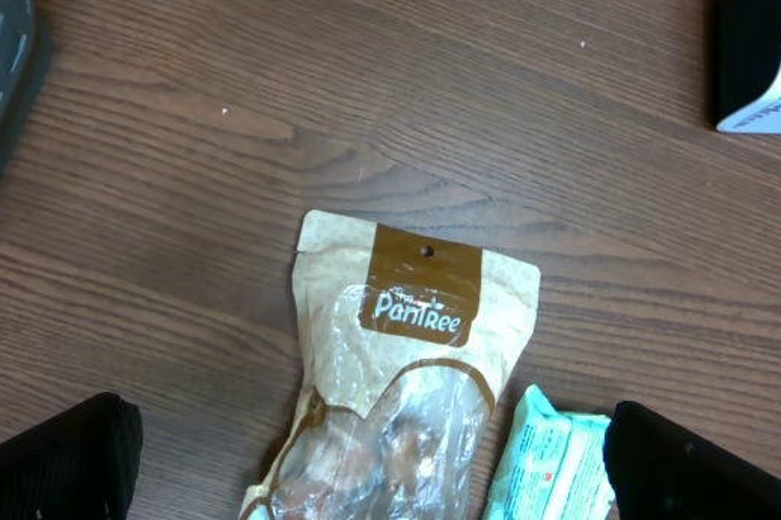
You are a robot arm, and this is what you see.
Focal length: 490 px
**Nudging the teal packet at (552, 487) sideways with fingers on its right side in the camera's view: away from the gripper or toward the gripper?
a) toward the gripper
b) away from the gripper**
a) toward the gripper

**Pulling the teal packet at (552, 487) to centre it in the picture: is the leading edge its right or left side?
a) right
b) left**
b) left

